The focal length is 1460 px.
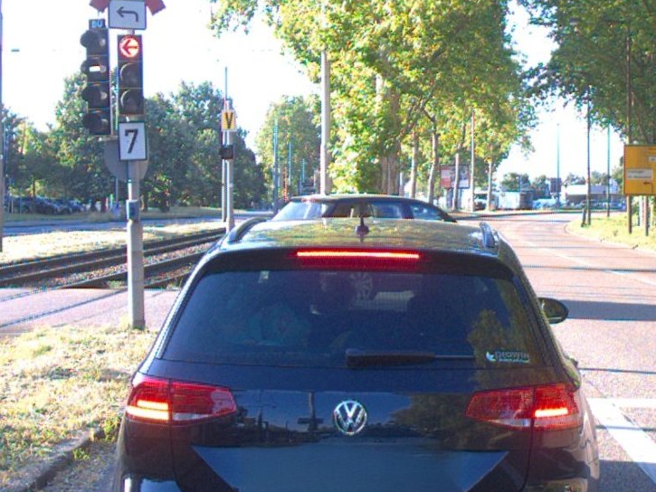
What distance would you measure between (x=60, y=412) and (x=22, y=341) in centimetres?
558

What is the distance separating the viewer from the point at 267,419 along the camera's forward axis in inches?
189

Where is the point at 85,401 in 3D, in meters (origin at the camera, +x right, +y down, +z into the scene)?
(-1.69, 1.04, 10.43)

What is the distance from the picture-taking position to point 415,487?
15.5ft

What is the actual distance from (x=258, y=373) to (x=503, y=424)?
0.83m

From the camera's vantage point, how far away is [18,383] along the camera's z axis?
11.2 metres

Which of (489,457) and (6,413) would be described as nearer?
(489,457)

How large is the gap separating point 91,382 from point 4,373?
1.00 meters

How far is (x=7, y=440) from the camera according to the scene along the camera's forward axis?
28.4 ft

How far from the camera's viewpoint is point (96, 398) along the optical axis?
35.4 ft

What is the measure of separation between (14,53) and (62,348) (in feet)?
100

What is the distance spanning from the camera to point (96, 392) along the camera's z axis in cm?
1086

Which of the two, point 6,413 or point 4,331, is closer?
point 6,413

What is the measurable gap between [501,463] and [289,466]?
0.69 metres

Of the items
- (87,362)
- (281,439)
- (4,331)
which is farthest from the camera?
(4,331)

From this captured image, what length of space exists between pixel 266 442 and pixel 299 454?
126mm

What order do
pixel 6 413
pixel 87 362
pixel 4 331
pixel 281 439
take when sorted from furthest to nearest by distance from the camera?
pixel 4 331 → pixel 87 362 → pixel 6 413 → pixel 281 439

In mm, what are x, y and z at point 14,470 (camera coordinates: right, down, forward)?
(-1662, 1139, 7956)

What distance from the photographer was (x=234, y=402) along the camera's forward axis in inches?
188

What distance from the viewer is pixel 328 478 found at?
4738 mm

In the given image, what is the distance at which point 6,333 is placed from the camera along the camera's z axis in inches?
668

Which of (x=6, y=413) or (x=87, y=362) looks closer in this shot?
(x=6, y=413)

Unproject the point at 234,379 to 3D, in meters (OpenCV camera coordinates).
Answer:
(-0.30, 0.41, 4.74)
